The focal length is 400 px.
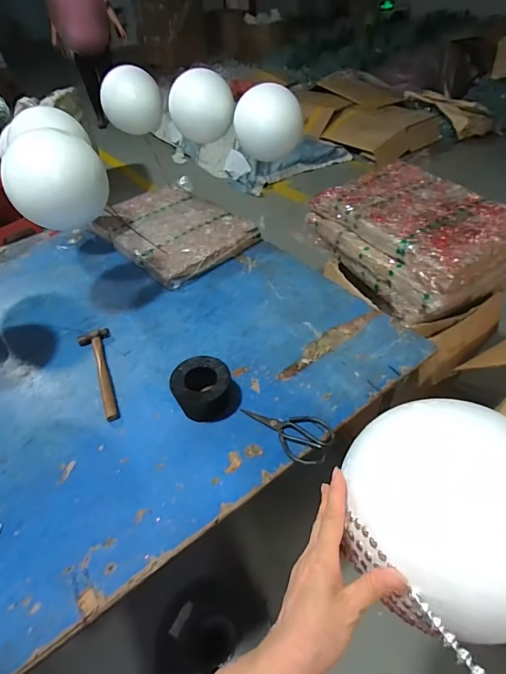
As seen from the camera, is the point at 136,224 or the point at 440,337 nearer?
the point at 440,337

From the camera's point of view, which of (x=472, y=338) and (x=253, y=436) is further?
(x=472, y=338)

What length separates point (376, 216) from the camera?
1090 millimetres

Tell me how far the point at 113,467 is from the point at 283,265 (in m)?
0.732

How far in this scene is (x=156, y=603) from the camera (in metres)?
1.160

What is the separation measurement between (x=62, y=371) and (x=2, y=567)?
41.8 centimetres

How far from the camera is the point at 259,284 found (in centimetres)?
112.6

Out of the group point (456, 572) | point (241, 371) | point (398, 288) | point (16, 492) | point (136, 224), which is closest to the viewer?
point (456, 572)

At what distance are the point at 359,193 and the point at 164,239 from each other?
0.617 meters

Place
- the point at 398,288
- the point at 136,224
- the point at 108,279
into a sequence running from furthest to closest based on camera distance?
the point at 136,224 → the point at 108,279 → the point at 398,288

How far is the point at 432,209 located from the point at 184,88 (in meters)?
0.823

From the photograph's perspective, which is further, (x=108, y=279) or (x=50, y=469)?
(x=108, y=279)

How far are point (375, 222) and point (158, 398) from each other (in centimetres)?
72.4

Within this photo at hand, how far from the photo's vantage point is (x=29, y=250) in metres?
1.402

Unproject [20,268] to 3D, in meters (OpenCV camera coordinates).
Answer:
(-0.776, -0.230, 1.327)

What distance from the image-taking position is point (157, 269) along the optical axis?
3.743 feet

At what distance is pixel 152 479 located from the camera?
0.718 meters

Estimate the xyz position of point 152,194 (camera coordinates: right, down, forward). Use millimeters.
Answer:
(-381, -540, 1507)

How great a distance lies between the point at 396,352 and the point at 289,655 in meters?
0.714

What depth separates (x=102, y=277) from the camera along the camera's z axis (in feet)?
4.018

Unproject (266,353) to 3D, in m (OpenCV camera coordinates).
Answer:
(0.031, 0.039, 0.931)

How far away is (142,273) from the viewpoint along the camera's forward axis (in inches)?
47.73

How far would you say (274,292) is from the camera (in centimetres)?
109.6
